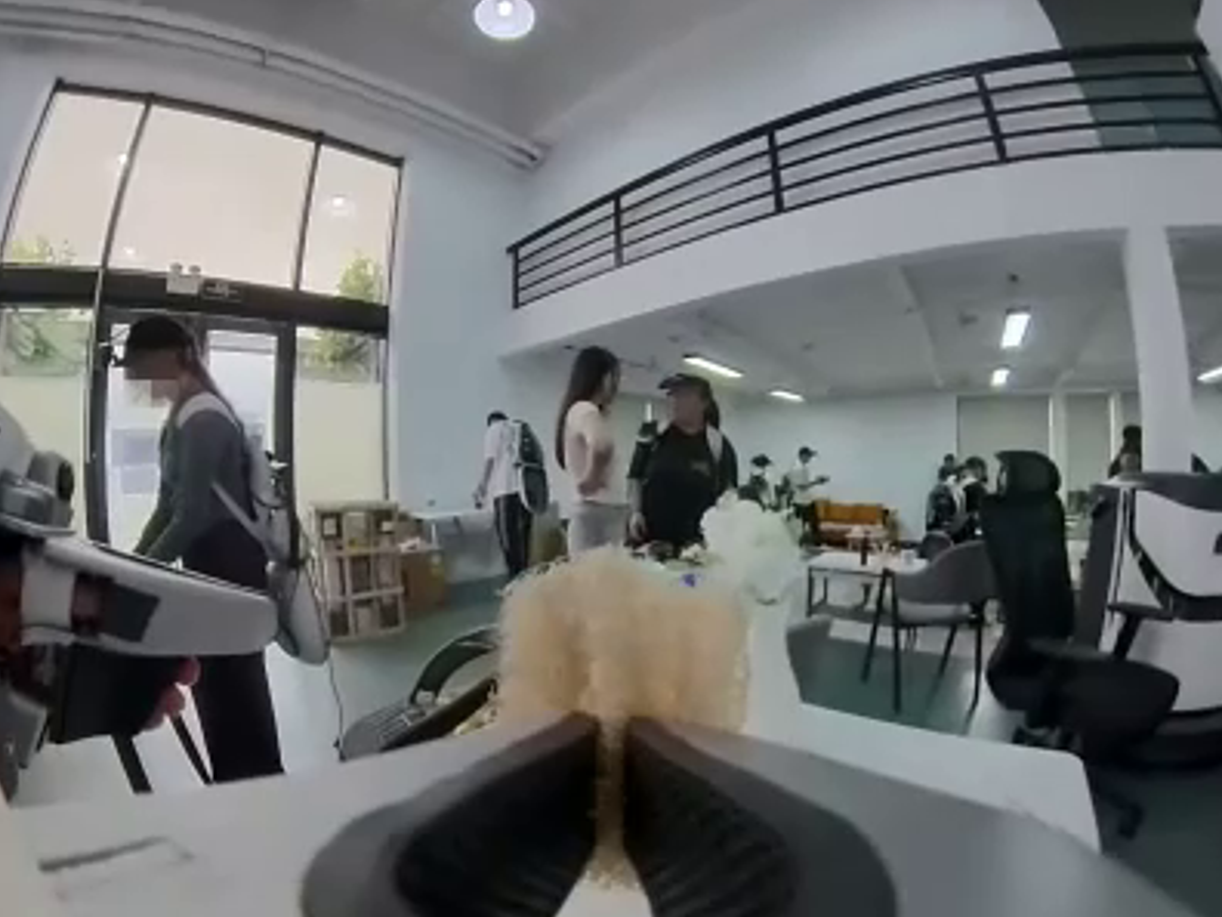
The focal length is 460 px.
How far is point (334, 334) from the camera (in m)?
3.83
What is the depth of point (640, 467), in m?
2.22
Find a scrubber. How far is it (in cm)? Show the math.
Pixel: (618, 634)
Edges: (498, 639), (748, 639)
Apparent span = 748 − 498 = 250 px
True span ≈ 7.1 cm
Distance = focal length × true span / apparent span = 460 × 7.1 / 250 = 13.1 cm
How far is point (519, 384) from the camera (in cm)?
502.3
